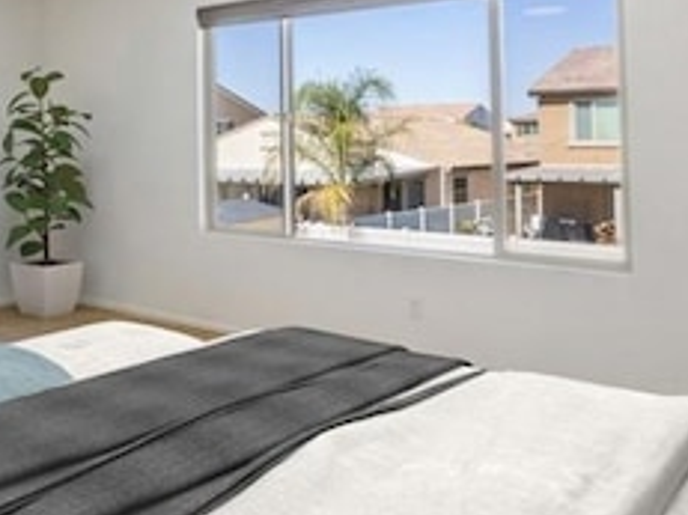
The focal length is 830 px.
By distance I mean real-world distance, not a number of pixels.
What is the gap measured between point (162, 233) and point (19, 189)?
43.5 inches

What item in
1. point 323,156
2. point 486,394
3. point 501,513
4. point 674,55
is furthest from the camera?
point 323,156

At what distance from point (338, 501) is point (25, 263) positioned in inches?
179

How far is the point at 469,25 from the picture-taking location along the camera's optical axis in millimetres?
4591

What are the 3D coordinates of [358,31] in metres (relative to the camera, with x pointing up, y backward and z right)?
(1.34, -4.91, 0.07)

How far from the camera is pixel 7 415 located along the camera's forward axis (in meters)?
1.87

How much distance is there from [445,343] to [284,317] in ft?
3.26

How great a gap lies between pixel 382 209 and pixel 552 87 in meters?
1.17

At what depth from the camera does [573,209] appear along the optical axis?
14.9 ft

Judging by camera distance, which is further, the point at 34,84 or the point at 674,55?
the point at 34,84

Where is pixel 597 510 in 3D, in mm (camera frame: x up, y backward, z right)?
(-426, -1723, 409)

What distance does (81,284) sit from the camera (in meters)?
5.99

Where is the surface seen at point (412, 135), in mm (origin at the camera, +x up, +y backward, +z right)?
(714, -4925, 352)

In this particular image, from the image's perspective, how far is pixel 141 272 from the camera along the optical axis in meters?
5.76

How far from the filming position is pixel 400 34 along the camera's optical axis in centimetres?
480

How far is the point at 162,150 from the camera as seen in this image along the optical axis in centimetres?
555

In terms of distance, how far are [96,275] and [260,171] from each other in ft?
5.21

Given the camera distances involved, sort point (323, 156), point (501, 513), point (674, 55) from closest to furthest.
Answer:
point (501, 513) → point (674, 55) → point (323, 156)

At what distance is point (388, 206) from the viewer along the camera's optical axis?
200 inches

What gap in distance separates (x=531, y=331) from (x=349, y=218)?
48.1 inches

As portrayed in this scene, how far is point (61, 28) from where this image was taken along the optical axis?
5.91 metres

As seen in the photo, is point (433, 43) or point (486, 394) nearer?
point (486, 394)
